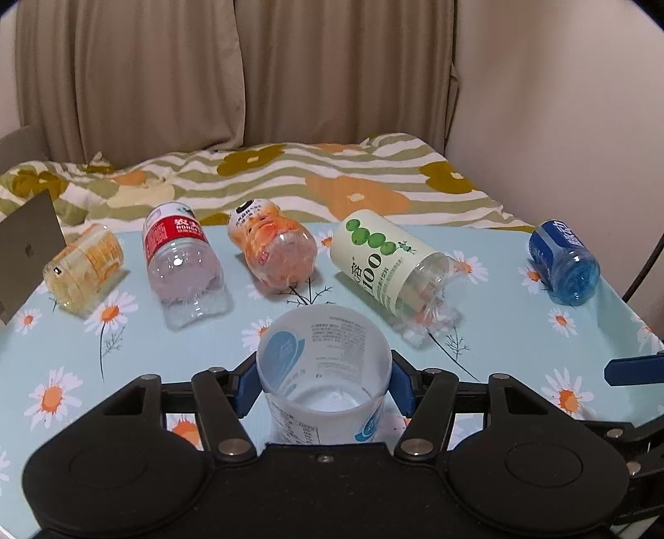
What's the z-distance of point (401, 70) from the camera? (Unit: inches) Approximately 45.3 in
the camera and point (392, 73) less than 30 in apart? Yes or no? No
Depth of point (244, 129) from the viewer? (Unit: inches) Approximately 46.6 in
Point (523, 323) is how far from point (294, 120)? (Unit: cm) Approximately 133.0 cm
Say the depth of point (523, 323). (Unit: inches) Approximately 9.7 in
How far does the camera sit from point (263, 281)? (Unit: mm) Approximately 260 mm
